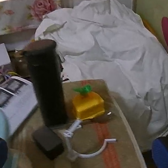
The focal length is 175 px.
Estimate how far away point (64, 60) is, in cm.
79.4
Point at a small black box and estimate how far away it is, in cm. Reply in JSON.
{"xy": [49, 143], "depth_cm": 34.5}
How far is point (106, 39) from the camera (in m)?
0.77
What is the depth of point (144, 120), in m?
0.73
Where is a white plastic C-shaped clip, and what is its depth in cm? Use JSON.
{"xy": [90, 148], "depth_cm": 37.0}
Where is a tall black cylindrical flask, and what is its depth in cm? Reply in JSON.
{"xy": [47, 85], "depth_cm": 35.3}
